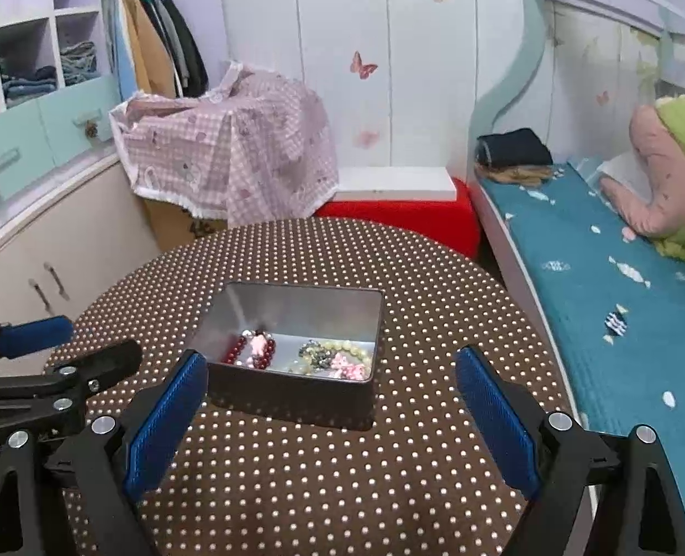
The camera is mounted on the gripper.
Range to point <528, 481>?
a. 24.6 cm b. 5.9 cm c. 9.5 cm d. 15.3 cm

b

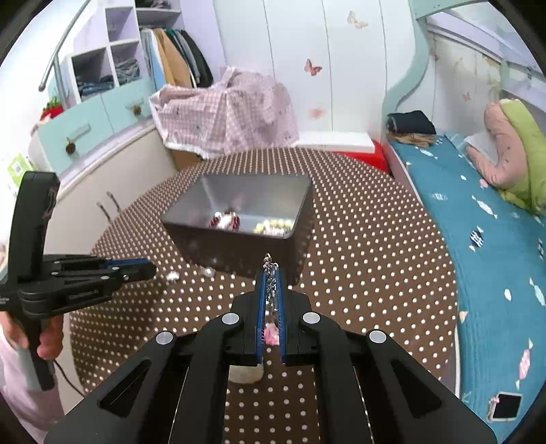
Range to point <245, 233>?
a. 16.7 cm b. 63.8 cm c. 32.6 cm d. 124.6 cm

a

